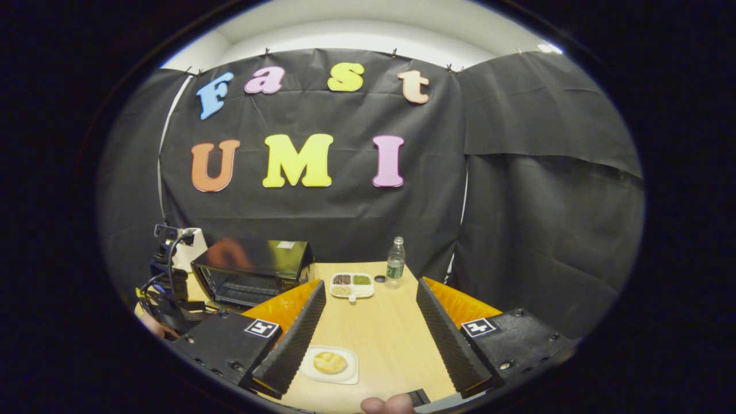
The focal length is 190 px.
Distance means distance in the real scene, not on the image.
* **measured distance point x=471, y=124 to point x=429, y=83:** 42.7 cm
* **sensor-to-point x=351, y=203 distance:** 93.5 cm
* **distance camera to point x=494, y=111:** 68.1 cm
